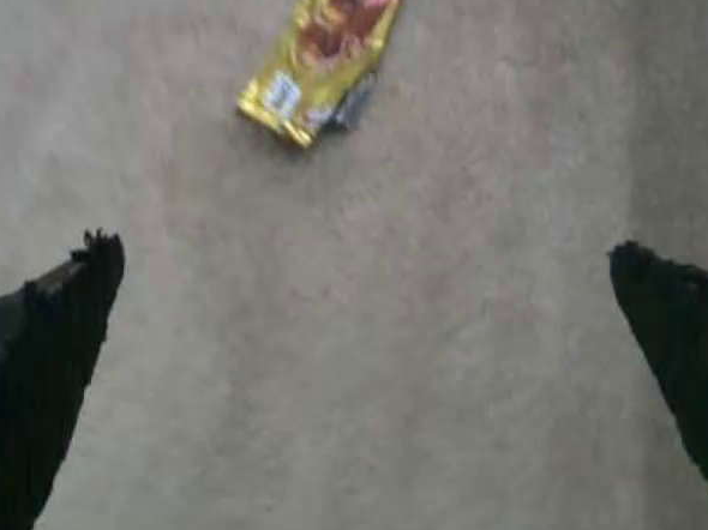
Input: Find the real distance, not the image one, between the gold-brown snack wrapper @ column 334, row 20 and the point at column 427, row 92. (Unit: cm) Number only.
Output: 8.5
Input: the depth at the point at column 166, row 232, in cm? Number only.
Output: 37.4
Input: Where along the depth axis is the point at column 354, row 262, counting from the camera, in cm? Number only.
Output: 36.6
Input: Which object lies further away from the lens, the point at column 539, row 320 or the gold-brown snack wrapper @ column 334, row 20?
Output: gold-brown snack wrapper @ column 334, row 20
